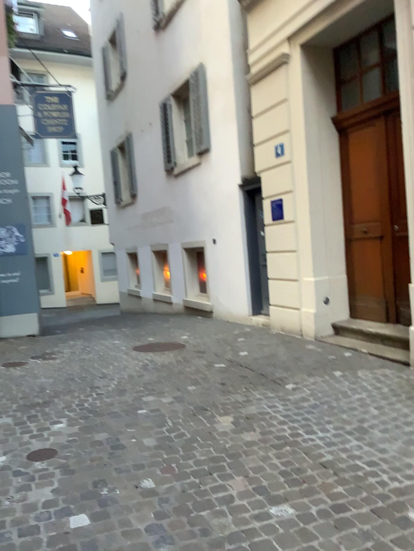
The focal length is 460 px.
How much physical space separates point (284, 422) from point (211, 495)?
3.53 feet

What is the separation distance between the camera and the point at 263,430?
313 cm

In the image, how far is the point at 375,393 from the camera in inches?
148

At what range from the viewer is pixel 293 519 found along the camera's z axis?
2135mm

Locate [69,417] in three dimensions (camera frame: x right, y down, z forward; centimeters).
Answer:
(-101, 110, 339)

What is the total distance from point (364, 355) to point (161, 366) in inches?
84.0

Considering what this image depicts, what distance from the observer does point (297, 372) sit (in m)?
4.41

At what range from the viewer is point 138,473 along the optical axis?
8.41 feet

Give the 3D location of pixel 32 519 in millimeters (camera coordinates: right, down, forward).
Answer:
(-819, 1177, 2164)

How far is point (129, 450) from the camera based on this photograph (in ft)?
9.37

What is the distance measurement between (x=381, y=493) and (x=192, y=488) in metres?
0.97

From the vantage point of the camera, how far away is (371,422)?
10.6 ft

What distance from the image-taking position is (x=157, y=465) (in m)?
2.66

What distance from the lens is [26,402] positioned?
12.2 ft

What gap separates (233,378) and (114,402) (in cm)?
116

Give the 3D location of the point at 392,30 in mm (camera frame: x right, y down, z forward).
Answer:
(1727, -2221, 4254)
